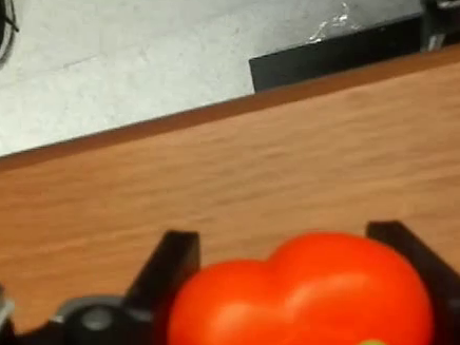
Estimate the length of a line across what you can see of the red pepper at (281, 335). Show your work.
True size ~ 4.5 cm
Endpoints: (168, 335), (432, 335)
Size in pixels = 432 - 168 = 264 px
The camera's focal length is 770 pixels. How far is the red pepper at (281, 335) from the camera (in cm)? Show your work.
Distance from the camera = focal length * true size / size in pixels = 770 * 4.5 / 264 = 13.1 cm
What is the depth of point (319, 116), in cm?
22.1
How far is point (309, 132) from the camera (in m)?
0.221
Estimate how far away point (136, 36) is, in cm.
104.4
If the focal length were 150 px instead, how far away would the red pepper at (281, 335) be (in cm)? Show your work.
Distance from the camera = focal length * true size / size in pixels = 150 * 4.5 / 264 = 2.6 cm
